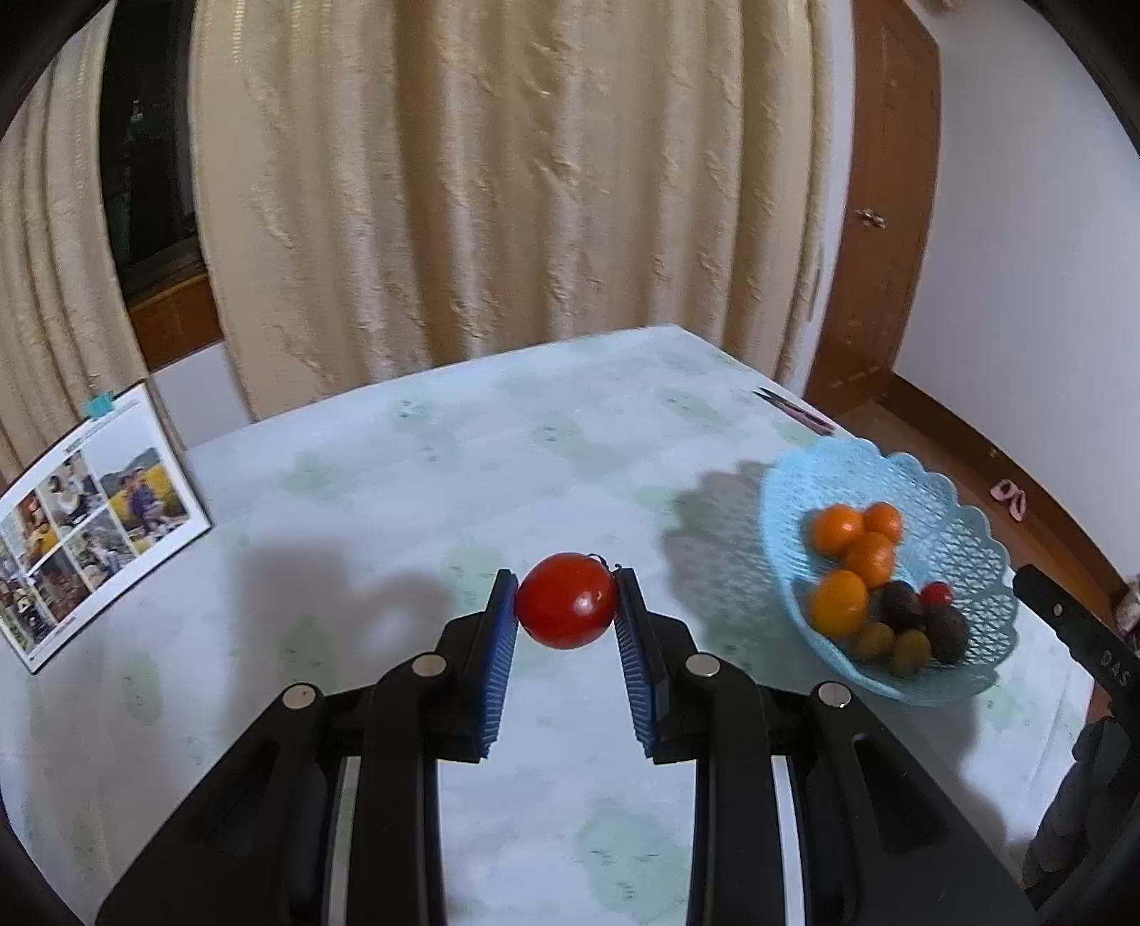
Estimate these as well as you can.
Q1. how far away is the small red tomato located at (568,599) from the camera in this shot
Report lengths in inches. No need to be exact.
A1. 4 in or so.

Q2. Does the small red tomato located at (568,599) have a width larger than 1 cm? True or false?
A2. True.

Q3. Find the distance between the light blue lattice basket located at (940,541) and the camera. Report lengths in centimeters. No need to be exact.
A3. 25 cm from the camera.

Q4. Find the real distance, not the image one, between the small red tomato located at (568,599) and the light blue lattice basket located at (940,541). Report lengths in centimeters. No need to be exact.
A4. Around 32 cm.

